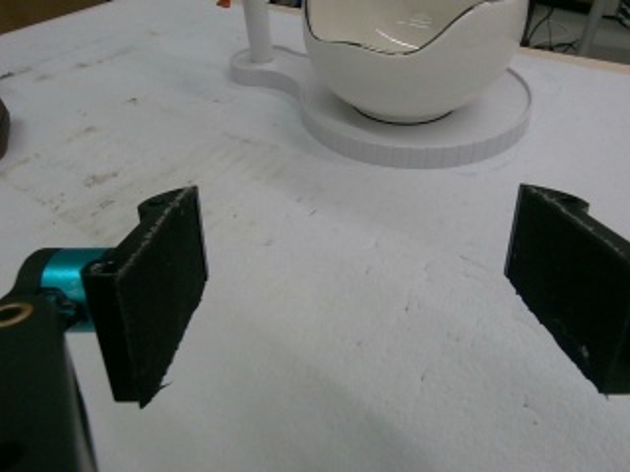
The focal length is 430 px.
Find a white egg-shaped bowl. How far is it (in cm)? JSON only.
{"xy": [408, 56], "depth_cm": 22.4}
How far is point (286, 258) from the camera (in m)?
0.22
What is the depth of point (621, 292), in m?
0.07
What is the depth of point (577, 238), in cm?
8.5
